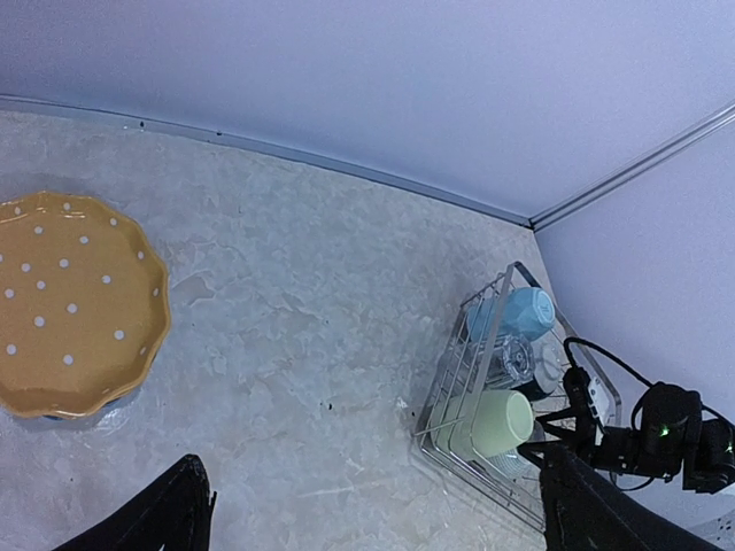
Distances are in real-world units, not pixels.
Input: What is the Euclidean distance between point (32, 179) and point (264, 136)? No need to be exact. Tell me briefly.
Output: Roughly 0.31 m in a straight line.
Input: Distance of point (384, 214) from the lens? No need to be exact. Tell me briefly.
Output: Around 0.60 m.
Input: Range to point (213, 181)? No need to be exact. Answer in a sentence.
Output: The camera is 0.44 m from point (213, 181).
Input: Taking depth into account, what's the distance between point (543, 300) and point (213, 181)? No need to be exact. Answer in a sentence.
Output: It comes to 0.45 m.
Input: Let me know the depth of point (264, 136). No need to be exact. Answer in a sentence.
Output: Its depth is about 0.52 m.
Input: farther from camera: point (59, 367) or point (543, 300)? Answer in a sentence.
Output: Point (543, 300) sits farther back.
